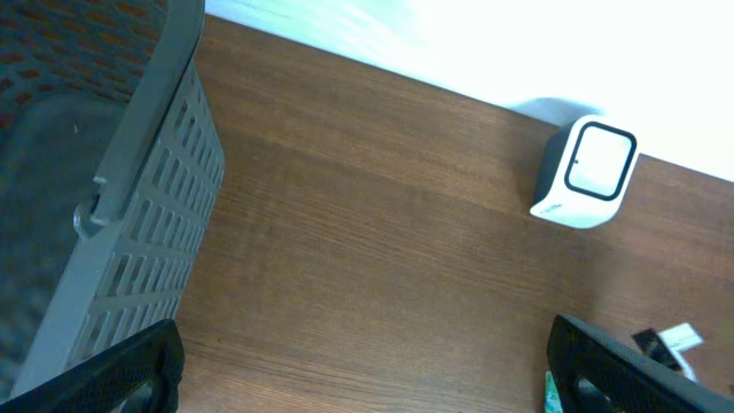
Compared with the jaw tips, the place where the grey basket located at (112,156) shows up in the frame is higher.
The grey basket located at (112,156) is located 15.5cm from the end effector's fingertips.
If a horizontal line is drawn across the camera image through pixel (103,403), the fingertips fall above it.
